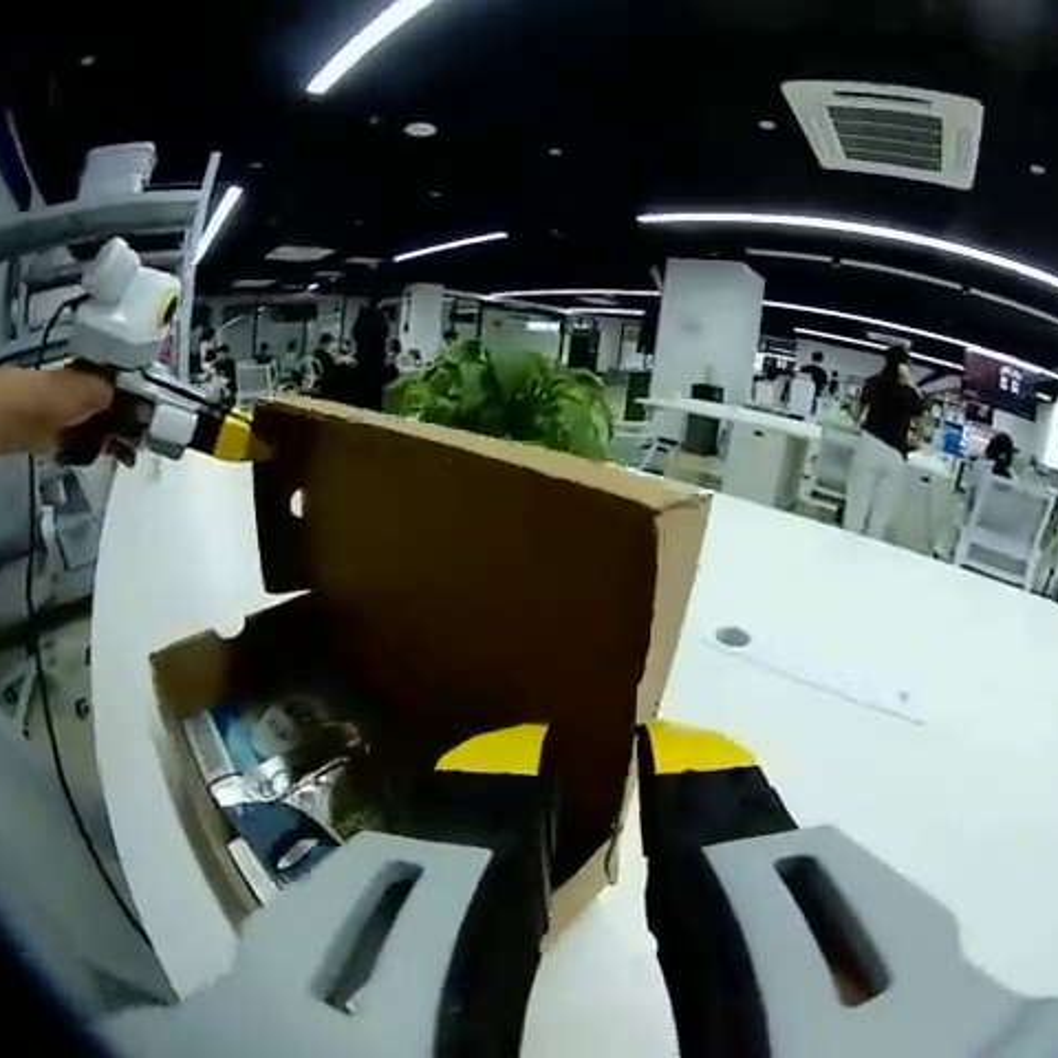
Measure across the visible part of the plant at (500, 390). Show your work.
Physical span ≈ 31.3 cm
Opposite edges: (422, 373), (612, 416)
Span in the image = sqrt((612 - 422)^2 + (416 - 373)^2) = 195 px
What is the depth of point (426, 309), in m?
5.487
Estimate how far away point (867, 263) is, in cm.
377.6
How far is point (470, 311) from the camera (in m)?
5.548
